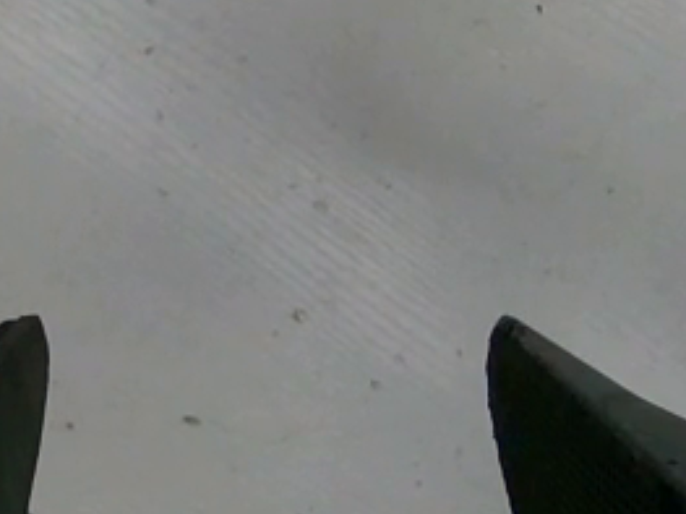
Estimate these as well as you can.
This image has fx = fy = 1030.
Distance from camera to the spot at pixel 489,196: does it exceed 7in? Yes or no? Yes
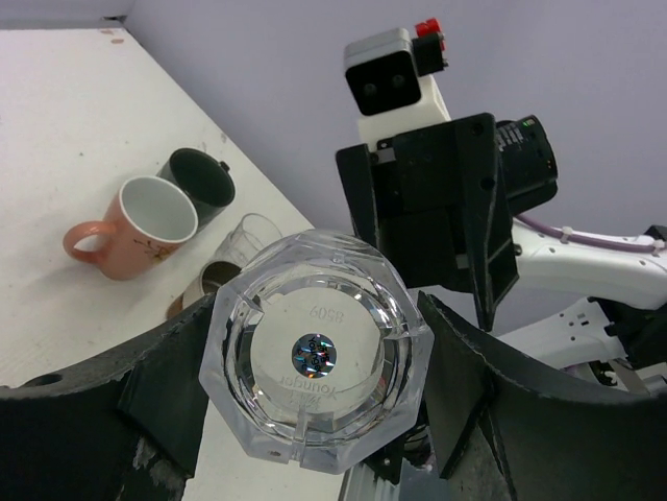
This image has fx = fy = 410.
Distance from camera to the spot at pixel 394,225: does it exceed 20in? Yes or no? No
